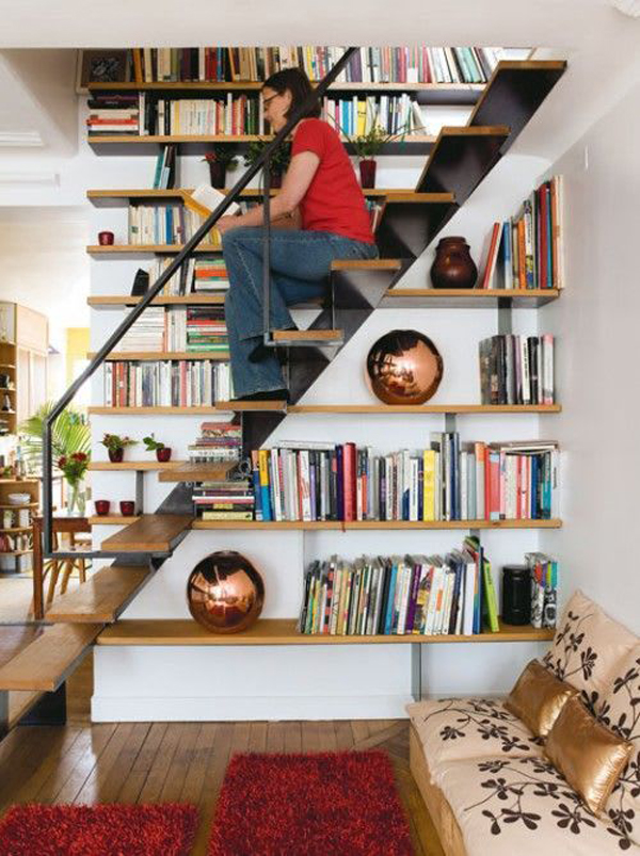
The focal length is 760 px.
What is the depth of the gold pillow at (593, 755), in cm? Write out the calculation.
Edge pixels: (552, 725), (617, 782)
Physical size ≈ 24.8 cm
Size in pixels = sqrt((617 - 552)^2 + (782 - 725)^2) = 86 px
Depth = focal length * physical size / size in pixels = 760 * 24.8 / 86 = 219.2 cm
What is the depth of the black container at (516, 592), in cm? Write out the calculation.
Edge pixels: (515, 565), (515, 626)
Physical size ≈ 27.0 cm
Size in pixels = 626 - 565 = 61 px
Depth = focal length * physical size / size in pixels = 760 * 27.0 / 61 = 336.4 cm
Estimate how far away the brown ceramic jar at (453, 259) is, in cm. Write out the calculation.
Edge pixels: (453, 236), (453, 289)
Physical size ≈ 23.4 cm
Size in pixels = 289 - 236 = 53 px
Depth = focal length * physical size / size in pixels = 760 * 23.4 / 53 = 335.5 cm
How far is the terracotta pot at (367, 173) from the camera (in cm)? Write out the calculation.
Edge pixels: (367, 158), (367, 189)
Physical size ≈ 14.0 cm
Size in pixels = 189 - 158 = 31 px
Depth = focal length * physical size / size in pixels = 760 * 14.0 / 31 = 343.2 cm
